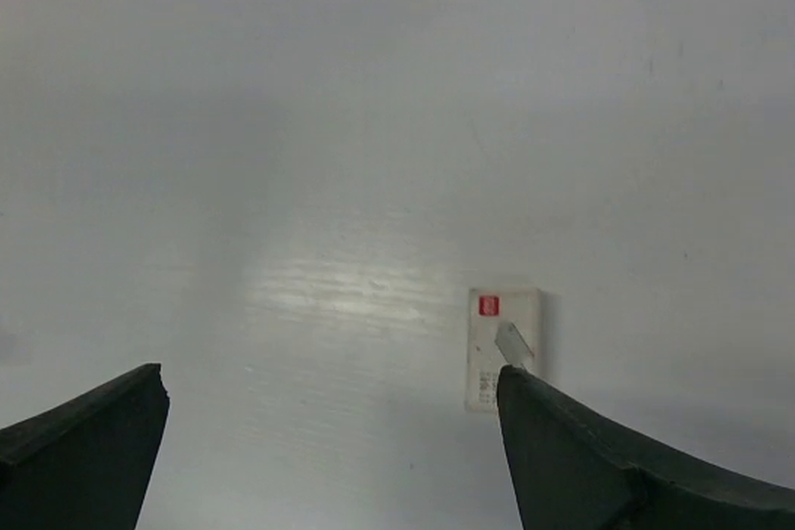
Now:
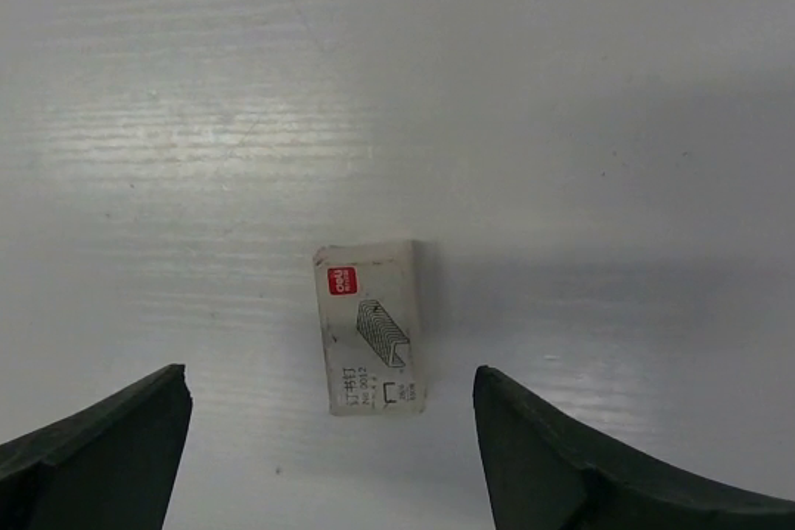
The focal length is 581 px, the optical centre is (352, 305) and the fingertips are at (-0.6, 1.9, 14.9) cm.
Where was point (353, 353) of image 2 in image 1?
[490, 361]
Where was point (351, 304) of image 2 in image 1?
[493, 324]
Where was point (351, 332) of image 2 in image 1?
[491, 345]
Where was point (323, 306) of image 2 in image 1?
[472, 324]
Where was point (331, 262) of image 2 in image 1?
[482, 291]
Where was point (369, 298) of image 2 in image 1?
[507, 320]
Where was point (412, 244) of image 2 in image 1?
[537, 290]
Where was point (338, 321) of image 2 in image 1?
[482, 335]
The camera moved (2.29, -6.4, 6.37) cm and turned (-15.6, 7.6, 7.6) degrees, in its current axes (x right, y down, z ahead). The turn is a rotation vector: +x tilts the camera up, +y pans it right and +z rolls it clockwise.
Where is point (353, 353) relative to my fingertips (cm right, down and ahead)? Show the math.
Match in image 1: (490, 361)
Lens distortion: small
Without the rotation = (490, 361) rotated by (15.6, -7.6, -7.6) degrees = (407, 189)
Disparity in y = 189 - 353 = -164 px
Pixels from centre = 189 - 305 = -116 px
Depth = (focal length * move down - pixels from centre * move ahead) / disparity = (581 * (-6.4) - (-116) * 6.37) / (-164) = (-3718.4 - (-738.92)) / (-164) = -2979.48 / (-164) = 18.2 cm
Right of the camera = (x - centre x) * depth / focal length = (353 - 352) * 18.2 / 581 = 0.0 cm
Down from the camera = (y - centre y) * depth / focal length = (353 - 305) * 18.2 / 581 = 1.5 cm
Offset = (right, down, depth) - fingertips = (0.0, 1.5, 18.2) - (-0.6, 1.9, 14.9) = (0.6, -0.4, 3.3) cm
Between the fingers? no
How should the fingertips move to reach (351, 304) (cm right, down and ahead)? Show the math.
Match in image 1: (493, 324)
Lens distortion: small
Without the rotation = (493, 324) rotated by (15.6, -7.6, -7.6) degrees = (407, 151)
Disparity in y = 151 - 304 = -153 px
Pixels from centre = 151 - 305 = -154 px
Depth = (focal length * move down - pixels from centre * move ahead) / disparity = (581 * (-6.4) - (-154) * 6.37) / (-153) = (-3718.4 - (-980.98)) / (-153) = -2737.42 / (-153) = 17.9 cm
Right of the camera = (x - centre x) * depth / focal length = (351 - 352) * 17.9 / 581 = 0.0 cm
Down from the camera = (y - centre y) * depth / focal length = (304 - 305) * 17.9 / 581 = 0.0 cm
Offset = (right, down, depth) - fingertips = (0.0, 0.0, 17.9) - (-0.6, 1.9, 14.9) = (0.6, -1.9, 3.0) cm
Between the fingers? no
